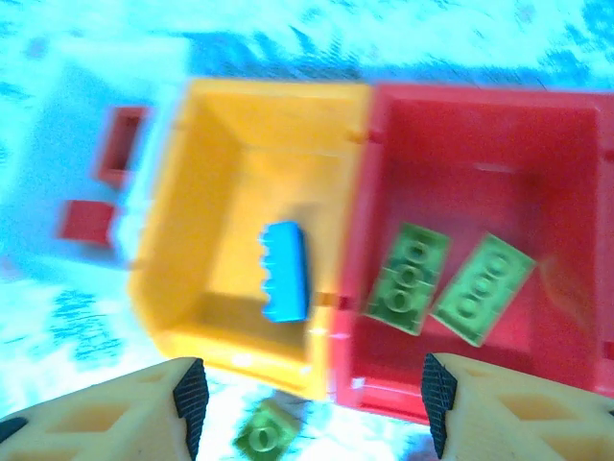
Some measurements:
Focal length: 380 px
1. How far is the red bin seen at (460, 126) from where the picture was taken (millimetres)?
217 mm
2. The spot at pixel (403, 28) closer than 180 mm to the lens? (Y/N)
N
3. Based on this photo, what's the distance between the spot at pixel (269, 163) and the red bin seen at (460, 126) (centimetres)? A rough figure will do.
14 cm
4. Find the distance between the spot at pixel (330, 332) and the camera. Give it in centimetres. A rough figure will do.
18 cm
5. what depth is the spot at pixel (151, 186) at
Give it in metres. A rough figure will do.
0.23 m
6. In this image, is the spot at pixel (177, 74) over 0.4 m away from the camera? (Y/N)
N
